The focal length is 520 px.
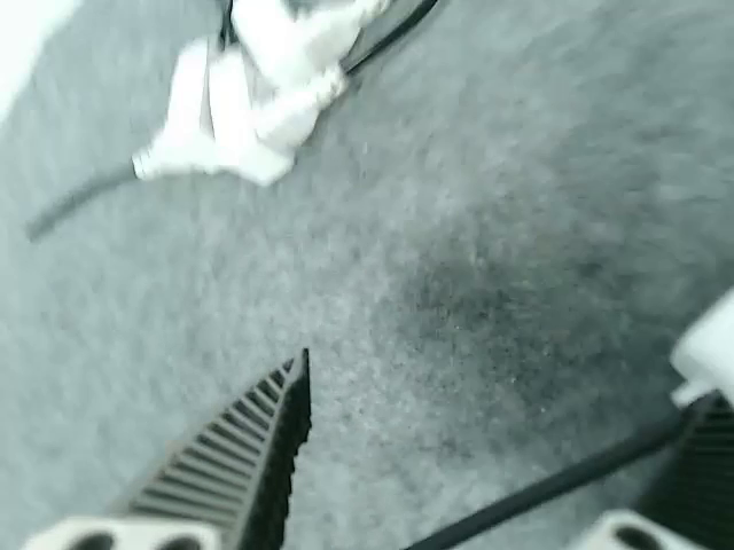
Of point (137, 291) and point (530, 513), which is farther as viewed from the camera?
point (137, 291)

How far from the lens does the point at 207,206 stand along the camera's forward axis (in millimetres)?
193

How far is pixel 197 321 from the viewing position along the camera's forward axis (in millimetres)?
190

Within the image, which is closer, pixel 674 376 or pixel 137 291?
pixel 674 376

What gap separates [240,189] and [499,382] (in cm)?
11.0

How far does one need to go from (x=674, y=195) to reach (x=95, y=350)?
0.212 m

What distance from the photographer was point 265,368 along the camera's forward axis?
0.177 meters

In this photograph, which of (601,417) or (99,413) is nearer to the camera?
(601,417)

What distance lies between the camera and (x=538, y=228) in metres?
0.145

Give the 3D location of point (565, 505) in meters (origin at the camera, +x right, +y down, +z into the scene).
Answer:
(0.055, 0.061, 0.138)

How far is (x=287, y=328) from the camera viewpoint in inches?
6.87

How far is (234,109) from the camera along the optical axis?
179 mm

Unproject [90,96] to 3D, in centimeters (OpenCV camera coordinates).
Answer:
(-12.0, -8.0, 23.6)

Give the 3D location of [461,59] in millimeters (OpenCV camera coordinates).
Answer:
(32, -65, 158)

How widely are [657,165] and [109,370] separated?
0.203 meters

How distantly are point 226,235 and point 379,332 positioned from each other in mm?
68

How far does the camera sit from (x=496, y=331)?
0.147 m

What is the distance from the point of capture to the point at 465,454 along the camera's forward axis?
0.149 metres

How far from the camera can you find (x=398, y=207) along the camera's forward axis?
16.2 centimetres

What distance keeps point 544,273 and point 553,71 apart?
2.25 inches
